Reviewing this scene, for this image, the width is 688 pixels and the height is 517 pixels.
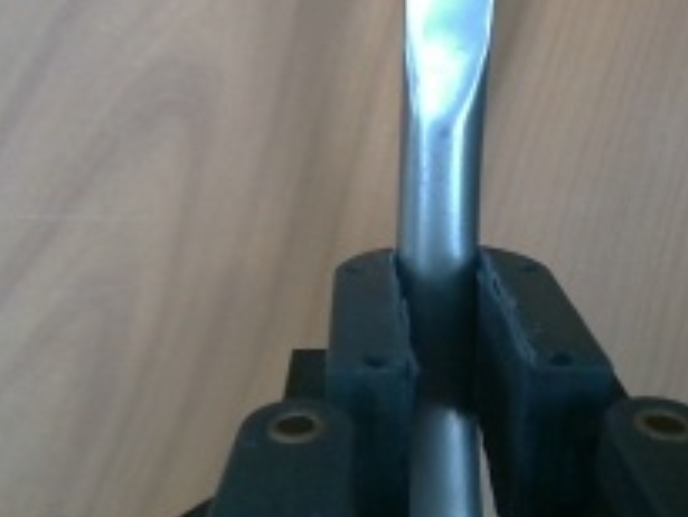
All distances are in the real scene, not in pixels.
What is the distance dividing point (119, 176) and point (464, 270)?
6.4 cm

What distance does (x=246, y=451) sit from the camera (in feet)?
0.219

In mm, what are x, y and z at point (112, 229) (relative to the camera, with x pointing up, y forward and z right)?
(5, 126, -39)

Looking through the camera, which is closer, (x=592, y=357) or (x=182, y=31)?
(x=592, y=357)

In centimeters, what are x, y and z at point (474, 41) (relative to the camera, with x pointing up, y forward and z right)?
(2.8, 9.5, 1.7)

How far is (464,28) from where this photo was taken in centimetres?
9.5

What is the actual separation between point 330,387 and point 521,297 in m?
0.028

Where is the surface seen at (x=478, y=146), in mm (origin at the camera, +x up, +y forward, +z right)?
(15, 97, 18)

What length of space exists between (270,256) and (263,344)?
0.015m

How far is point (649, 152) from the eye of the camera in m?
0.133

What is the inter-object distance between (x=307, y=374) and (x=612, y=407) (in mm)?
35

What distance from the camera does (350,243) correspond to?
0.129 metres

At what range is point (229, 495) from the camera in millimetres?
61

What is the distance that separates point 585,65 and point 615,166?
0.064ft

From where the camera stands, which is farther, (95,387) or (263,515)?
(95,387)

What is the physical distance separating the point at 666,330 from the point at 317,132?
74 millimetres

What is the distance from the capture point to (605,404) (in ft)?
0.242

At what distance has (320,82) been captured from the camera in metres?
0.128

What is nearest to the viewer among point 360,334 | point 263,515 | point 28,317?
point 263,515

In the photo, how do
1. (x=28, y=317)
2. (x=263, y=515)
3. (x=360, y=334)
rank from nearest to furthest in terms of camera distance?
(x=263, y=515), (x=360, y=334), (x=28, y=317)

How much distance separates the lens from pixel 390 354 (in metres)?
0.077

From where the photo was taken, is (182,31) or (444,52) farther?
(182,31)

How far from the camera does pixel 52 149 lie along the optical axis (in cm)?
12.5
